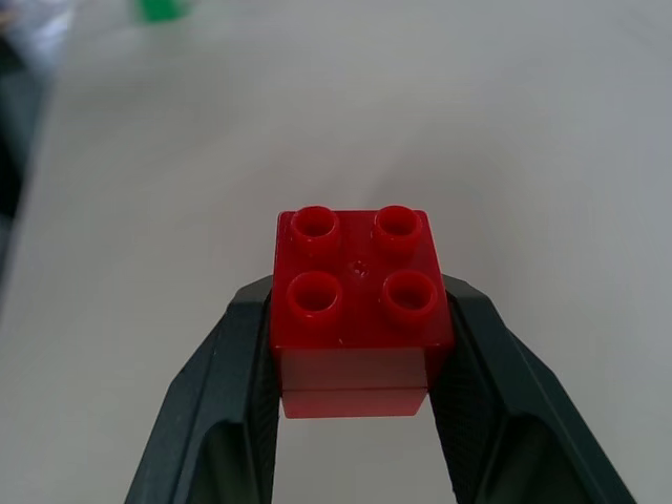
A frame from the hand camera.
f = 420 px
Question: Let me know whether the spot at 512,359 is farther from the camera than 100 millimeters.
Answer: No.

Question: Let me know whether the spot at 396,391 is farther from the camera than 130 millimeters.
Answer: No.

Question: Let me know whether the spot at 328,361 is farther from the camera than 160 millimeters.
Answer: No.

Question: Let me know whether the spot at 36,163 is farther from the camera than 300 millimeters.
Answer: No.

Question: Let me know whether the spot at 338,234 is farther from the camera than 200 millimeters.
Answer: No.

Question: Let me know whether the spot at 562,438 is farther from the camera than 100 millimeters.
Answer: No.

